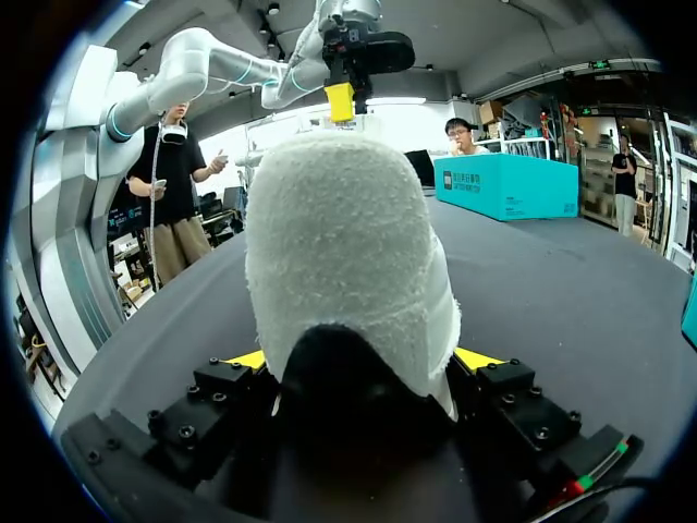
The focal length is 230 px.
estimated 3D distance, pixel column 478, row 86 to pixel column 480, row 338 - 550.7 centimetres.
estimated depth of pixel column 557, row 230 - 32.0 centimetres.
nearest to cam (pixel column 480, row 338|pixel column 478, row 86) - Pixel column 480, row 338.
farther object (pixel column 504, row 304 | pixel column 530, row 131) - Pixel column 530, row 131.
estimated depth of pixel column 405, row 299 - 6.1 centimetres.
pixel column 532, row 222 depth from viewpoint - 37.7 centimetres.
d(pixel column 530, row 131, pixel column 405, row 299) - 388.4 centimetres.
